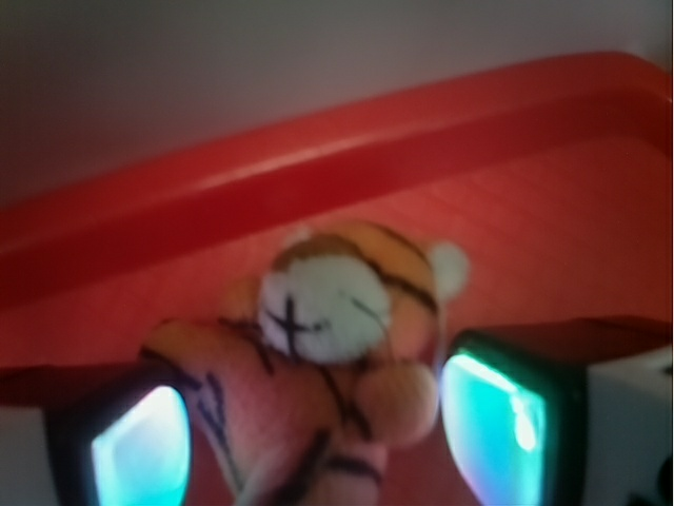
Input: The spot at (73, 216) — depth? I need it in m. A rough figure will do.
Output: That's 0.07 meters.
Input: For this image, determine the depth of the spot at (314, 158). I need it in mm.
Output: Estimated at 77 millimeters.
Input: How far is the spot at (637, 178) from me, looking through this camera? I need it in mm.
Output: Looks like 93 millimeters.
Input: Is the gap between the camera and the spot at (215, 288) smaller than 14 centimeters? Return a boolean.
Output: True
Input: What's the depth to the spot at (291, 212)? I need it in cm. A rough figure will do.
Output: I'd say 8 centimeters.
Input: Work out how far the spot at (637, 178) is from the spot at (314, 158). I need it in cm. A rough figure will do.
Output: Roughly 10 centimeters.
